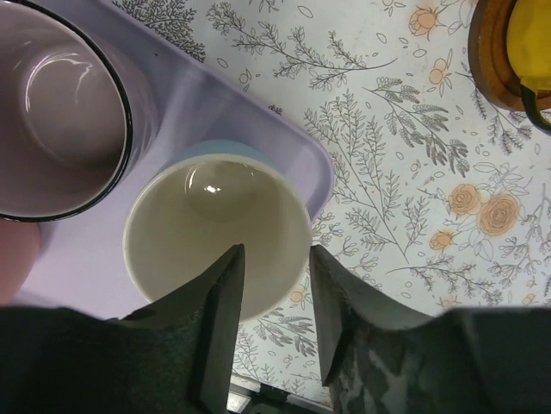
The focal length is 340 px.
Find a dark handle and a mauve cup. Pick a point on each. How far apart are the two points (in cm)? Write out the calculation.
Dark handle: pixel (529, 95), depth ≈ 22.4 cm
Mauve cup: pixel (79, 114), depth ≈ 21.4 cm
Difference in the image plane ≈ 29.7 cm
Depth difference = 22.4 - 21.4 = 1.0 cm
Straight-line distance = √(difference in the image plane² + depth difference²) = √(29.7² + 1.0²) = 29.7 cm
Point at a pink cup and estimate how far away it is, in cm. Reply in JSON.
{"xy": [20, 237], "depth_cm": 20.4}
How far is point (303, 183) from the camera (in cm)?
25.2
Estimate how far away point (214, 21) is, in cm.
21.2
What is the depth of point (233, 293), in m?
0.12
